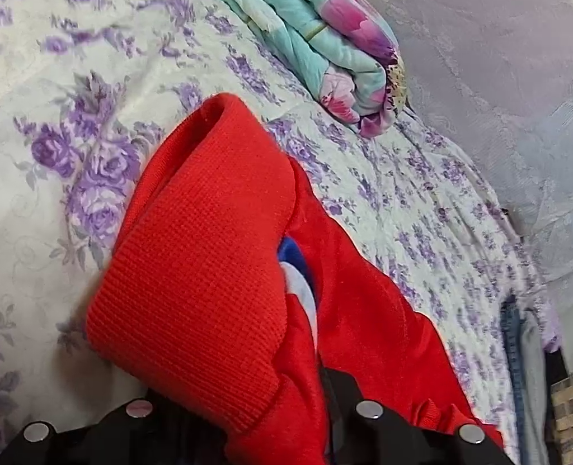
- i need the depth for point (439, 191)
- I'd estimate 66.8 cm.
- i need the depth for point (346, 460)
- I'd estimate 6.4 cm.
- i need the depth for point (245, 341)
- I'd estimate 6.9 cm.
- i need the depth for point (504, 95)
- I'd estimate 65.2 cm.
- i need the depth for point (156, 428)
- I'd estimate 6.7 cm.
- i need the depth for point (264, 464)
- I'd estimate 6.2 cm.
